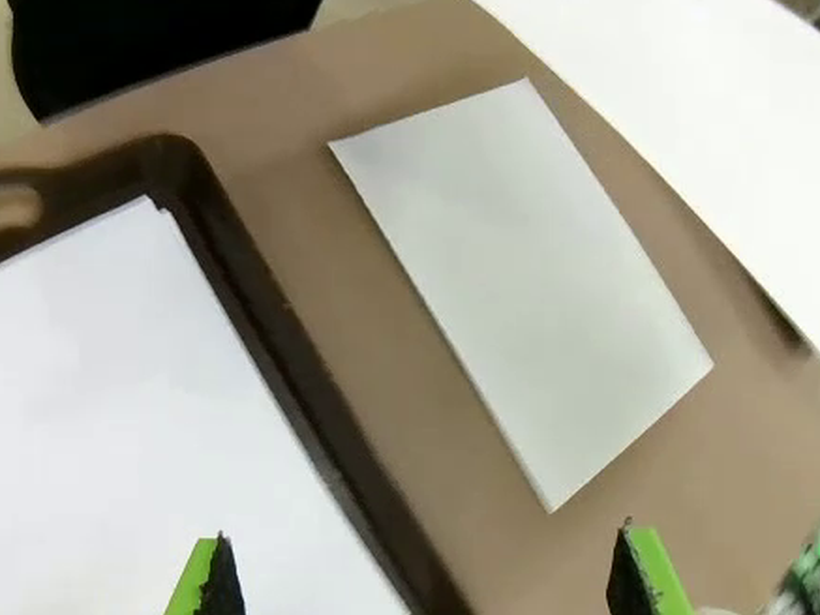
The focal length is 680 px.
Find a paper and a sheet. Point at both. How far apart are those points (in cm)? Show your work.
Paper: pixel (573, 342), depth ~ 48.6 cm
Sheet: pixel (77, 419), depth ~ 33.8 cm
Gap across the image ~ 30.3 cm
Depth gap = 48.6 - 33.8 = 14.8 cm
Straight-line distance = sqrt(gap across the image**2 + depth gap**2) = sqrt(30.3**2 + 14.8**2) = 33.7 cm
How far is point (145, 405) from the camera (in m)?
0.355
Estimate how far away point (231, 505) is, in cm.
35.6
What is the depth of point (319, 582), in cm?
36.1
